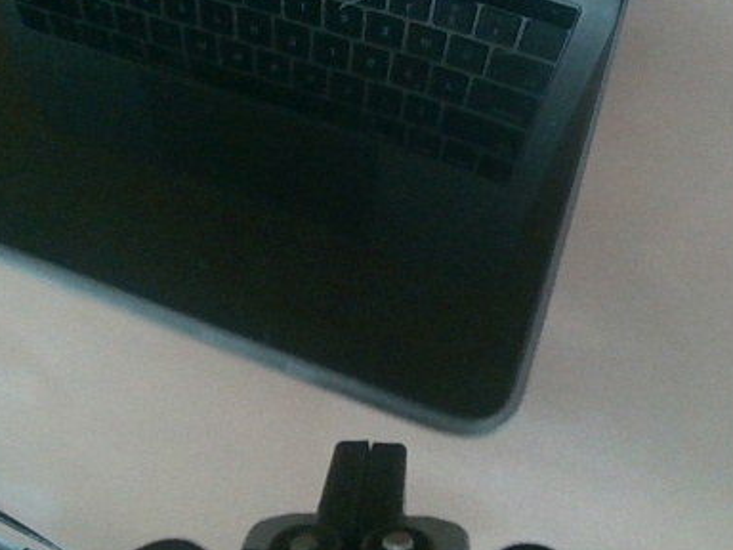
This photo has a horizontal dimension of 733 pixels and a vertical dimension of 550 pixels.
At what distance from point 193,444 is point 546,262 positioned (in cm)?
40.5

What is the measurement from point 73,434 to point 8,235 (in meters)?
0.444

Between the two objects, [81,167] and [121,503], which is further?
[121,503]

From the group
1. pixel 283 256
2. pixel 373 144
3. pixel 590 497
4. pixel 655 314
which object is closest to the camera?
pixel 283 256

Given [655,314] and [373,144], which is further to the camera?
[655,314]

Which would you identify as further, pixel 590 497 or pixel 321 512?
pixel 590 497

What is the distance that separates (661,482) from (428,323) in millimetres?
304

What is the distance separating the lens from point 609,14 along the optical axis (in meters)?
0.227

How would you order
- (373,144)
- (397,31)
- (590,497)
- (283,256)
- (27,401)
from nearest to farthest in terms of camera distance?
(283,256) → (373,144) → (397,31) → (590,497) → (27,401)

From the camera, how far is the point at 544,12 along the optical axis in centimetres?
22.4

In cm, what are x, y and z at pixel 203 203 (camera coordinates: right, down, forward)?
(-3.4, -1.5, 15.6)

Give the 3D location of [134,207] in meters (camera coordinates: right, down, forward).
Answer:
(-0.047, -0.014, 0.155)

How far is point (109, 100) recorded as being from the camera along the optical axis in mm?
178

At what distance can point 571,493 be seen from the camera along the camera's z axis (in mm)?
412

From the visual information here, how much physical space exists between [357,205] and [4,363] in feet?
1.483

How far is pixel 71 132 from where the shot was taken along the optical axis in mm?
169

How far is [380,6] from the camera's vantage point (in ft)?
0.714

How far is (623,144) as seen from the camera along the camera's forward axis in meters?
0.289

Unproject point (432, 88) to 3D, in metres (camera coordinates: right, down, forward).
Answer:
(0.017, -0.049, 0.190)

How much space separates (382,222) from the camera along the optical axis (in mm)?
155

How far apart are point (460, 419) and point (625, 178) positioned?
0.207m

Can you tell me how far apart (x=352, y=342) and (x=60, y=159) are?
3.12 inches

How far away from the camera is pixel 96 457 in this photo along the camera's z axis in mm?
557
